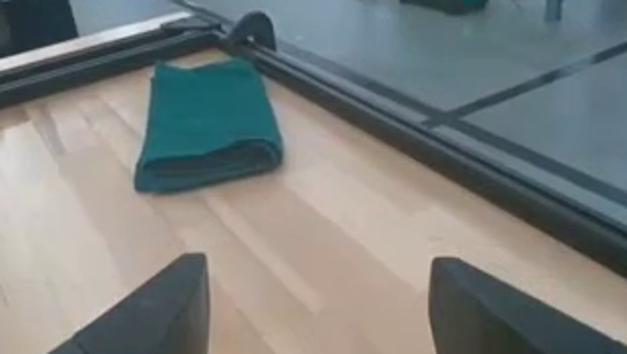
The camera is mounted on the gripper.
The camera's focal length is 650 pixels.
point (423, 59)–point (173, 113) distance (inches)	94
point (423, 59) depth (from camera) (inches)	113
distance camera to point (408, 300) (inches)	15
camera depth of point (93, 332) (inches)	3
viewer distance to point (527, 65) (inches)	107
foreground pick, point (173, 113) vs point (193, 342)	point (193, 342)
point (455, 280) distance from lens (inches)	4
